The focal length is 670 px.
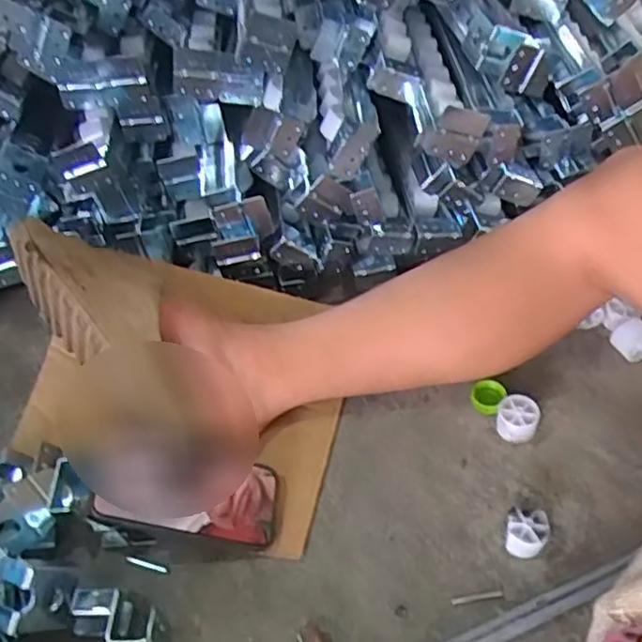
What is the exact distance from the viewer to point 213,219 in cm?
69.4

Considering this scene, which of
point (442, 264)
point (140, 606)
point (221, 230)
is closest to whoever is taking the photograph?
point (140, 606)

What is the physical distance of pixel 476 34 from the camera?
2.204 feet

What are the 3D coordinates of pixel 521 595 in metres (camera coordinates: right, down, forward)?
(0.150, 0.205, 0.501)

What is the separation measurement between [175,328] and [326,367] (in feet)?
0.45

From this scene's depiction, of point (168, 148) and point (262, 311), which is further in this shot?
point (168, 148)

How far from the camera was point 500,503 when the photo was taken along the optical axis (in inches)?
21.78

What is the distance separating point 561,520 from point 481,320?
171 millimetres

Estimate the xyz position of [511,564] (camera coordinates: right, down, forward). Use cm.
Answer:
(14.6, 18.7, 51.5)

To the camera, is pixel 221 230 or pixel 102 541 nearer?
pixel 102 541

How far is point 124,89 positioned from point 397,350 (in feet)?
1.29

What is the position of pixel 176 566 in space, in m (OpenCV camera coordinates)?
(-0.118, 0.200, 0.547)

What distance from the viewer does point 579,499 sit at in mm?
546

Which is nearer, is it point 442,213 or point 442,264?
point 442,264

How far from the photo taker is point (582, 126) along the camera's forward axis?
663 mm

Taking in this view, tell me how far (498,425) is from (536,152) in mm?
298

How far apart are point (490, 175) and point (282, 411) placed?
31.3 cm

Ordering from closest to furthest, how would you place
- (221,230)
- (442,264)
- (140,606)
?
(140,606) < (442,264) < (221,230)

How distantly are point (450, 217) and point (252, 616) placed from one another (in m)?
0.42

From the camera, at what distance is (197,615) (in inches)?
20.37

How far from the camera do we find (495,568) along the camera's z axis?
51.5 cm

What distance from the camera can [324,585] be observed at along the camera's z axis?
0.52 meters

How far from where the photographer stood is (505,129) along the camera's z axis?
2.012ft
